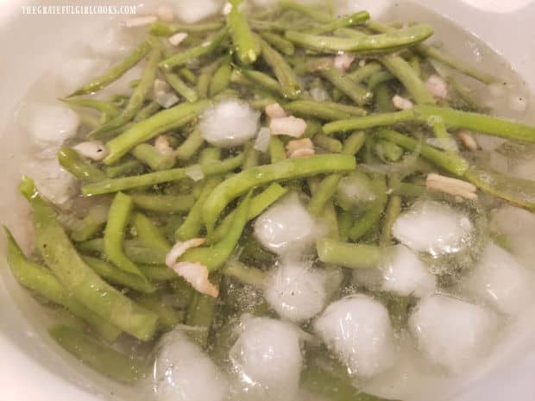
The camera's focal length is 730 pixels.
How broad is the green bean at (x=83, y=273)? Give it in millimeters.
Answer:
12 mm
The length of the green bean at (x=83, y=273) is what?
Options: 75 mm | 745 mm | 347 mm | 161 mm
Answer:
75 mm
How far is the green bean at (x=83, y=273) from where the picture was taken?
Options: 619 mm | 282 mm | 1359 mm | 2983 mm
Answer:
282 mm
